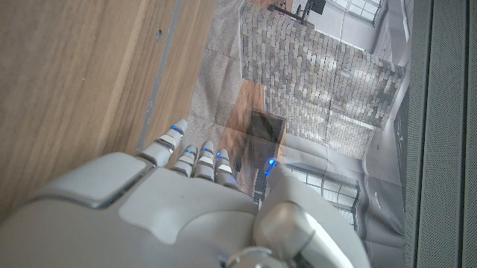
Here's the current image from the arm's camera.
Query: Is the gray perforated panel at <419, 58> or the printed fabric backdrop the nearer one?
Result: the printed fabric backdrop
